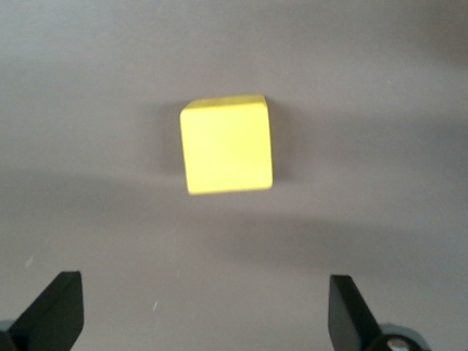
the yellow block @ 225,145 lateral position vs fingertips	5 mm to the right
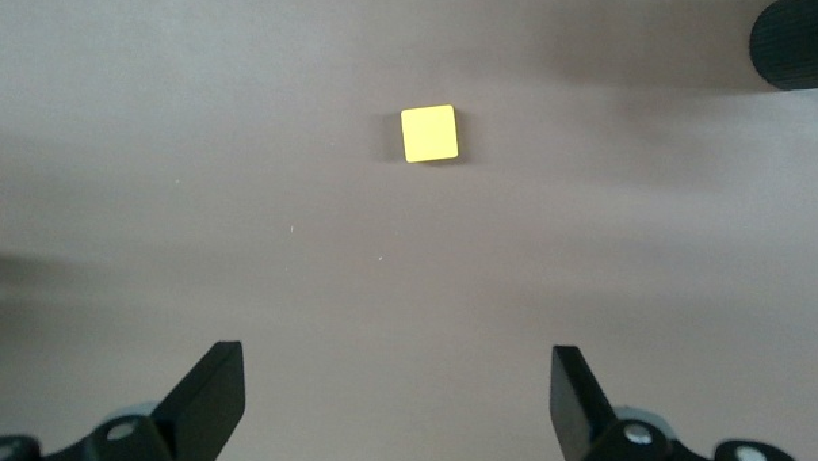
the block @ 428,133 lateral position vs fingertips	6 mm to the right
